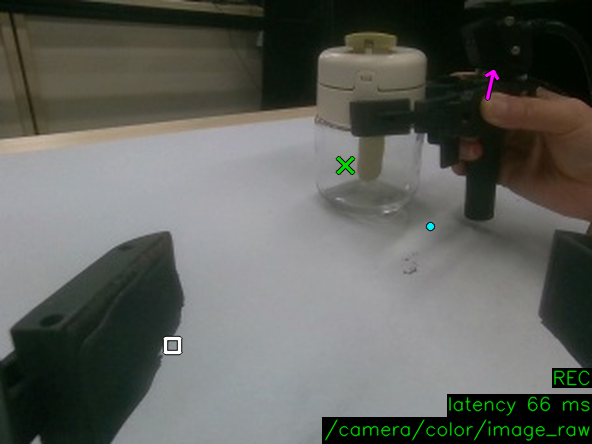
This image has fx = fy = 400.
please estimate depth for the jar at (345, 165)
roughly 294mm
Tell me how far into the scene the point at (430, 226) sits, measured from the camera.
roughly 326mm
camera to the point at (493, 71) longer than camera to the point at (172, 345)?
yes
